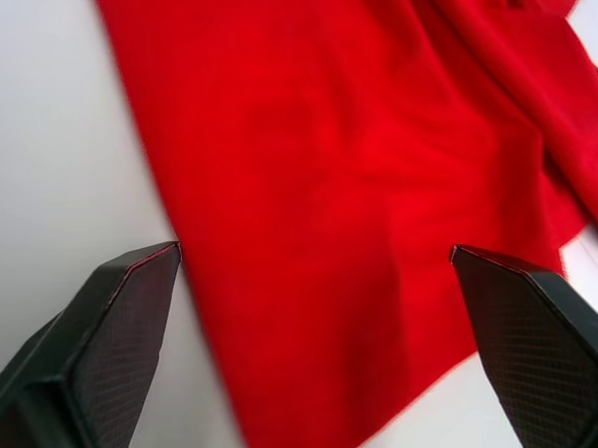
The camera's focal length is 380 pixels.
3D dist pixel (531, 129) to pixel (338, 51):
10 centimeters
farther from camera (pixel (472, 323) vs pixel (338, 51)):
pixel (338, 51)
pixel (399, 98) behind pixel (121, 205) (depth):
5 centimeters
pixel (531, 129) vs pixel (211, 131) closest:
pixel (211, 131)
